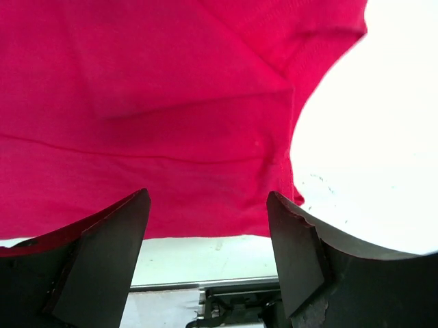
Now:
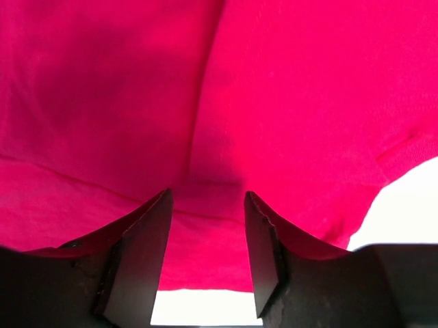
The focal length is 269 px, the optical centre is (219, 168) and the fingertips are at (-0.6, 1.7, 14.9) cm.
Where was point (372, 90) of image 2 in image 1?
out of view
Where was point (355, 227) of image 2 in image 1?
[286, 144]
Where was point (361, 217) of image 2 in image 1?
[288, 132]
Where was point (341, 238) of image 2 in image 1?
[276, 158]
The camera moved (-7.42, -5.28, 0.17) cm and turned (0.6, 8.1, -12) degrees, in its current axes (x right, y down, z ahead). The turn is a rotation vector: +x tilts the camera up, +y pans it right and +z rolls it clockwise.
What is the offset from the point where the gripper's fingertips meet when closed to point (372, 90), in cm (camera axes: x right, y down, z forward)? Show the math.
In image 1: out of view, so can't triangulate
Depth by eye ≈ 13.6 cm
Right of the camera ≈ 7.9 cm
Down from the camera ≈ -4.0 cm
Offset = (right, down, depth) - fingertips = (7.9, -4.0, 13.6) - (-0.6, 1.7, 14.9) = (8.5, -5.7, -1.3) cm
Would the fingertips close on that exact spot? no
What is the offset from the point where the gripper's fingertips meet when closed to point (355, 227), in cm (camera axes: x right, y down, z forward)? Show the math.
In image 1: (286, 144)
Lens distortion: small
Without the rotation = (286, 144) rotated by (-0.6, -8.1, 12) degrees = (250, 158)
Parallax in x = 250 - 355 = -105 px
Pixels from centre = 250 - 219 = 31 px
Depth = (focal length · move right - pixels from centre · move ahead) / parallax = (269 · (-7.42) - 31 · 0.17) / (-105) = (-1995.98 - 5.27) / (-105) = -2001.25 / (-105) = 19.1 cm
Right of the camera ≈ 9.8 cm
Down from the camera ≈ 4.3 cm
Offset = (right, down, depth) - fingertips = (9.8, 4.3, 19.1) - (-0.6, 1.7, 14.9) = (10.4, 2.6, 4.2) cm
Would the fingertips close on that exact spot? no
